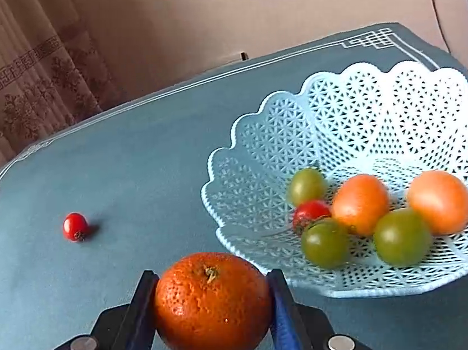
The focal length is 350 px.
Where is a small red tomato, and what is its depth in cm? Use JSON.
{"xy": [307, 212], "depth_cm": 21.4}
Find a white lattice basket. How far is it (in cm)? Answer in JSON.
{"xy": [398, 124], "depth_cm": 25.3}
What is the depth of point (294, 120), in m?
0.281
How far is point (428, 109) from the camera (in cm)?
23.4
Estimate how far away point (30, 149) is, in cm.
66.2
